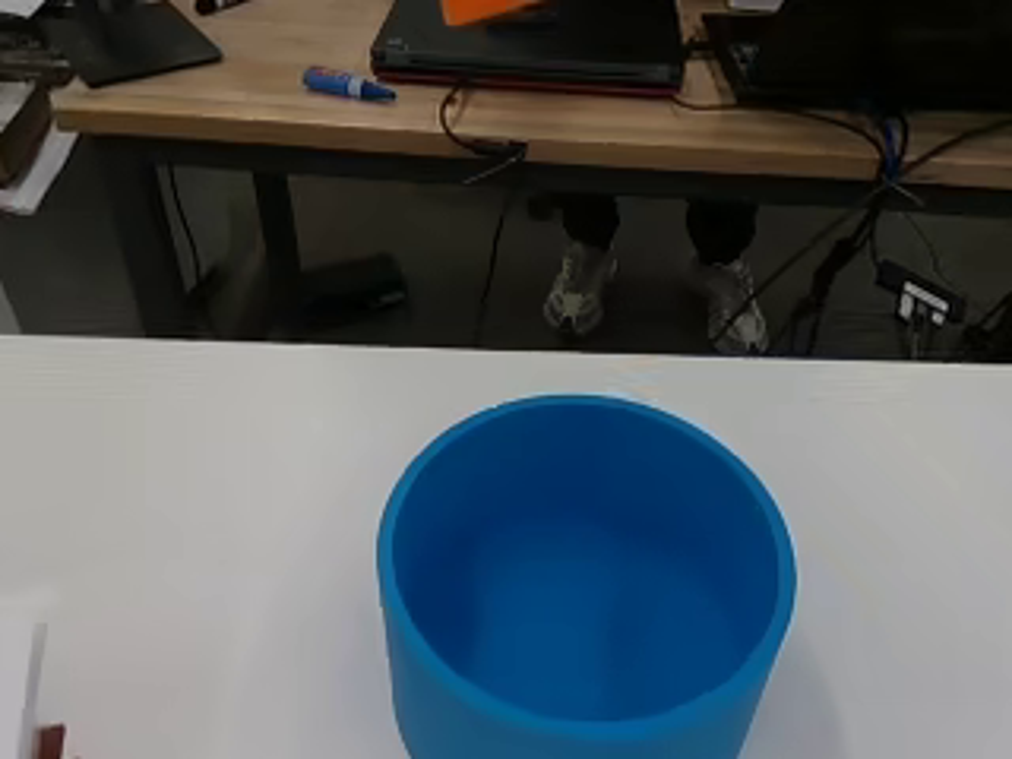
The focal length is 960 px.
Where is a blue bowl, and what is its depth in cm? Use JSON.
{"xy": [589, 561], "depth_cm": 49.3}
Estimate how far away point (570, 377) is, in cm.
60.4
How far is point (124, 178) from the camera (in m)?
1.171
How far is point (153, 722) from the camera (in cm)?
43.6
